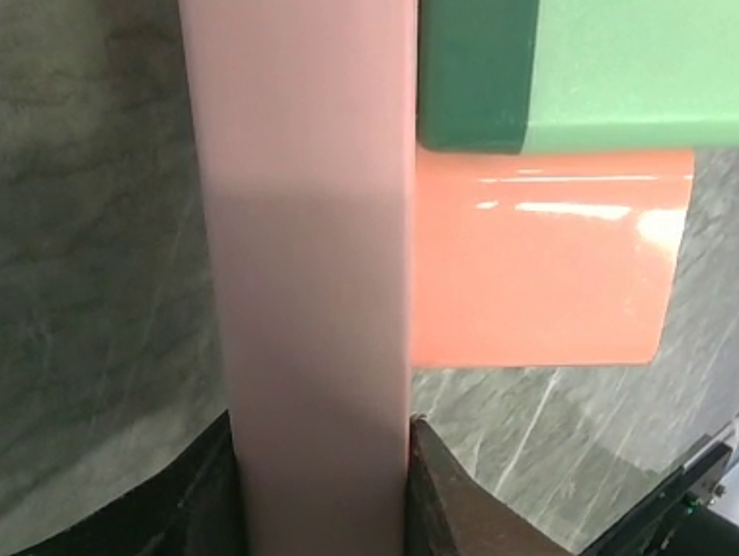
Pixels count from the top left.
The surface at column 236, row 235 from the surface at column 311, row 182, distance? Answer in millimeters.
12
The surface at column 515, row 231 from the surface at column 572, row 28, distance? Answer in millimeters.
30
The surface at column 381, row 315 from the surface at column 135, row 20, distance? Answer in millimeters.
62
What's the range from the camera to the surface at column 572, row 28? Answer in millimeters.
99
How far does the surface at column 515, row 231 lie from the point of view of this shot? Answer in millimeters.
117
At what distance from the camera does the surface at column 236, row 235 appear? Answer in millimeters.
99
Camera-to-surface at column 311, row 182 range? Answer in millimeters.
96
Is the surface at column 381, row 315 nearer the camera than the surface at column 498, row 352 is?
Yes
